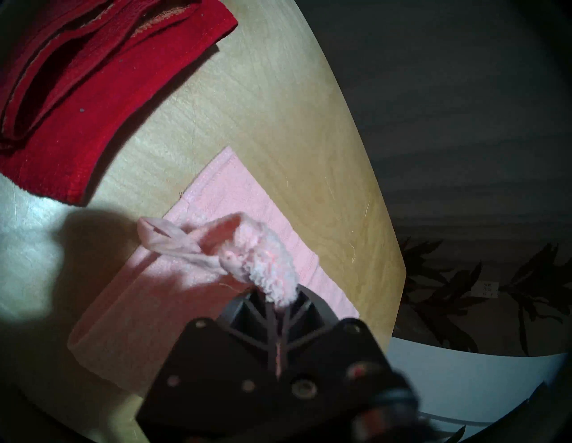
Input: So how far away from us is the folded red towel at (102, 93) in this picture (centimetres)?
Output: About 8.4 cm
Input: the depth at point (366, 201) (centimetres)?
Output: About 38.1 cm
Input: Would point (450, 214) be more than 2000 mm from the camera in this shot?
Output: Nope
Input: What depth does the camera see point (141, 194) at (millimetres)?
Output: About 129 mm
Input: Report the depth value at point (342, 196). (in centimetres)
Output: About 31.5 cm
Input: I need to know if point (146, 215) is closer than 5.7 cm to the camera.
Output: Nope
